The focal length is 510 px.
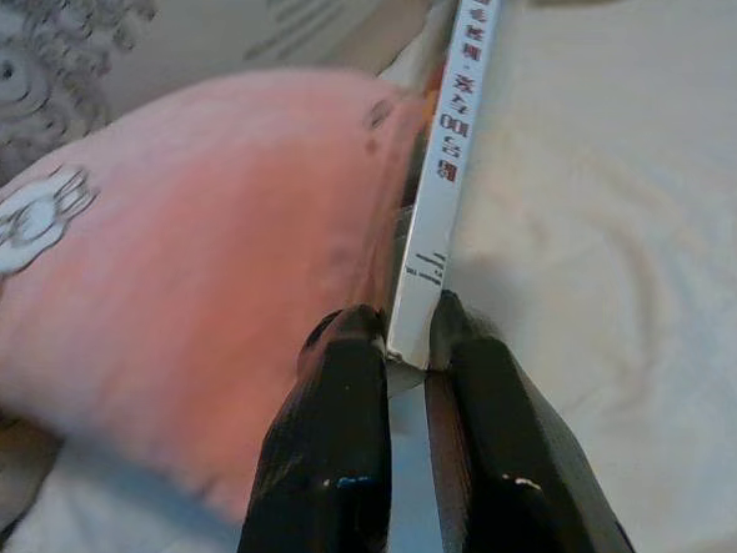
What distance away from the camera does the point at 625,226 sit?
0.404 metres

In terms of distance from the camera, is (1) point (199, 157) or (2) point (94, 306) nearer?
(2) point (94, 306)

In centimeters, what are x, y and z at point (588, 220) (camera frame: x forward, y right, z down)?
(41.9, 18.2, -4.6)

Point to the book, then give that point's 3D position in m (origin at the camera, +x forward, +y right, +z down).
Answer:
(454, 169), at (0.103, 0.017, -0.022)

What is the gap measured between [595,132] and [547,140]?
0.166 ft

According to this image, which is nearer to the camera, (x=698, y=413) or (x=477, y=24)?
(x=477, y=24)

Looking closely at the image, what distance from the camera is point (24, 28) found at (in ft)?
1.198

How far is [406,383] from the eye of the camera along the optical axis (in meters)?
0.092

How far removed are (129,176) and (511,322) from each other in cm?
25.7

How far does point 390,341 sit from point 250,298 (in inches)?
6.67

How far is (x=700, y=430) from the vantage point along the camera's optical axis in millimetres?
261

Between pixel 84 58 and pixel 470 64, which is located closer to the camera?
pixel 470 64

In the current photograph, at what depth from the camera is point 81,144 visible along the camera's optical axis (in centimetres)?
34.1

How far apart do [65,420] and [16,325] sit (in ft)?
0.170

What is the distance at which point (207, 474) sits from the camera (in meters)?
0.221

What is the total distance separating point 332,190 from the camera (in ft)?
1.013

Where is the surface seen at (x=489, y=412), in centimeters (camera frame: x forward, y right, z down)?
(6.6, 1.6, 1.8)

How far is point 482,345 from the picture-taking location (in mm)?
77
